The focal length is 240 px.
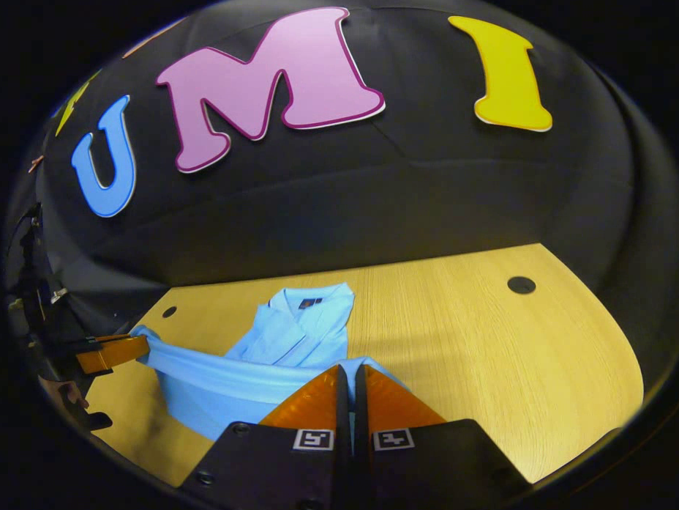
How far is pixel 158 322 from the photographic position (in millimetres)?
440

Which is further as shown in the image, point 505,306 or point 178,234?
point 178,234

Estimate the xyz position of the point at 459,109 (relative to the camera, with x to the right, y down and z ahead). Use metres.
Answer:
(0.178, -0.254, 0.257)

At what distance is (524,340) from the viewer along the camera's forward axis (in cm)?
20.3

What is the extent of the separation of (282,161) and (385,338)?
32.6 cm

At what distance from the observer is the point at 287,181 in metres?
0.353

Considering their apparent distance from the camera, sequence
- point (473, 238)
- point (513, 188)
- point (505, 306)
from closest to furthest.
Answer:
point (505, 306)
point (513, 188)
point (473, 238)

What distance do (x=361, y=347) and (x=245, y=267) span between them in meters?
0.342

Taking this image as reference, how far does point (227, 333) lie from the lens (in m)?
0.365

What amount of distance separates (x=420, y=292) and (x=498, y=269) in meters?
0.163

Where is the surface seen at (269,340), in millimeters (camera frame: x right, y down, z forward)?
(-106, 144, 321)

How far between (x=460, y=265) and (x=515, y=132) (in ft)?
0.992

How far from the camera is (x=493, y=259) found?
38.8 centimetres

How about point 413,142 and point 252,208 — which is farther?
point 252,208

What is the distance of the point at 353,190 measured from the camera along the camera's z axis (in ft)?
1.189

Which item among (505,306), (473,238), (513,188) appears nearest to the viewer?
(505,306)

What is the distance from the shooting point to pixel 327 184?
356mm

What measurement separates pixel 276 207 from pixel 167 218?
10.16 inches

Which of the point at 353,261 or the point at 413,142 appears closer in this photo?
the point at 413,142

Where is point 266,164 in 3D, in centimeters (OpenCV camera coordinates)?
(-11.5, -16.2, 33.3)

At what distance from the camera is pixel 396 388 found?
100 mm

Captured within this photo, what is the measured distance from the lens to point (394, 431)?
0.196 ft

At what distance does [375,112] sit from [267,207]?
249 millimetres
